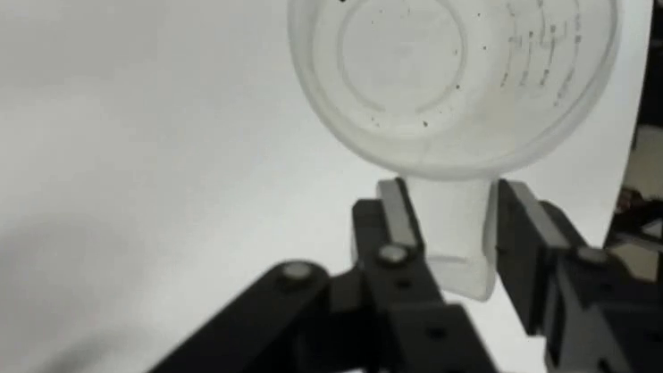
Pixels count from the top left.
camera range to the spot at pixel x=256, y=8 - 33.6 centimeters
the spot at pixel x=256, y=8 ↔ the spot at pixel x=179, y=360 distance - 26.6 centimeters
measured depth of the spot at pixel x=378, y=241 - 14.2 centimeters
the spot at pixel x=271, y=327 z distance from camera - 10.5 centimeters
